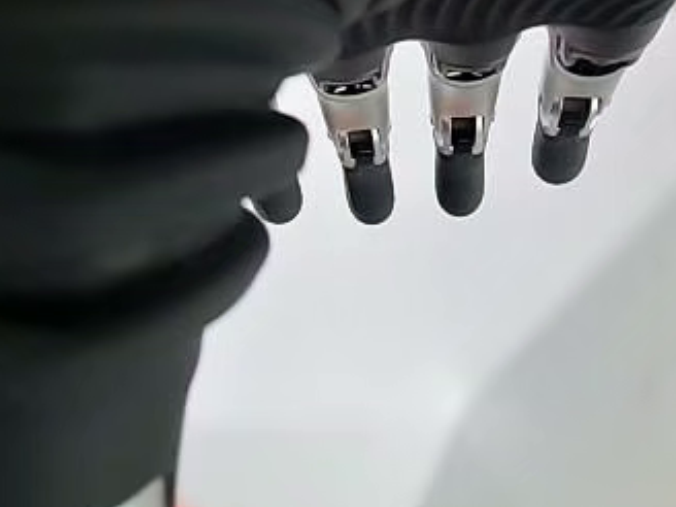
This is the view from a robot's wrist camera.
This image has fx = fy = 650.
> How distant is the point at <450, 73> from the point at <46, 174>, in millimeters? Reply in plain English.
From the point at <46, 174> to the point at <450, 73> it is 103 mm.
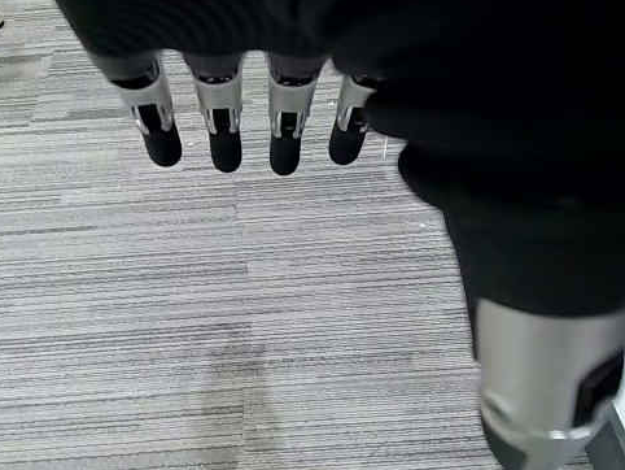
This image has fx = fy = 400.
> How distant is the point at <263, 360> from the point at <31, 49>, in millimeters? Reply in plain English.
From the point at <31, 49> to the point at <263, 360> it is 1071 mm.
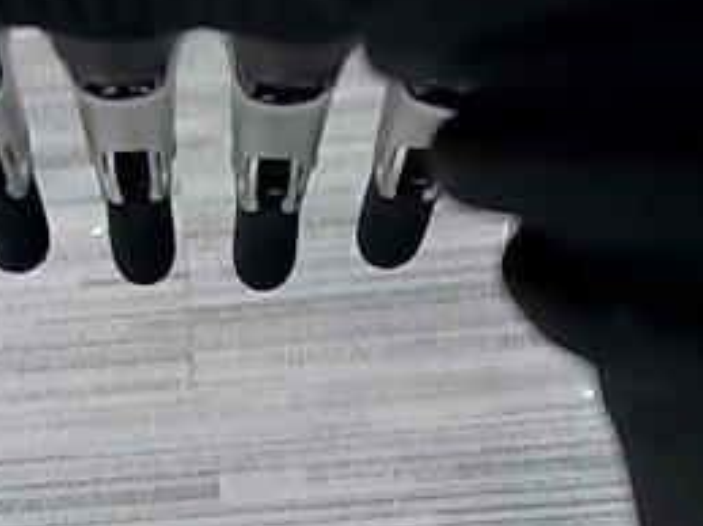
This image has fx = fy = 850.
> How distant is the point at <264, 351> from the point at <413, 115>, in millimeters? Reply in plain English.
From the point at <413, 115> to the point at <264, 351> it is 687 mm.
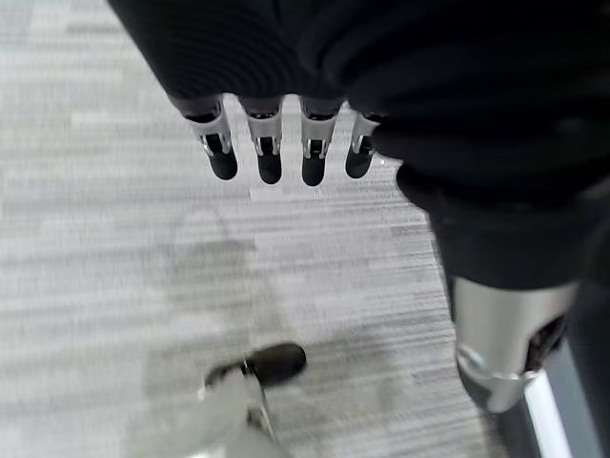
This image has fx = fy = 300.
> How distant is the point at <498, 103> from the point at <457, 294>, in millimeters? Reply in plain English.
From the point at <457, 294> to the point at <498, 103> it is 44 mm.
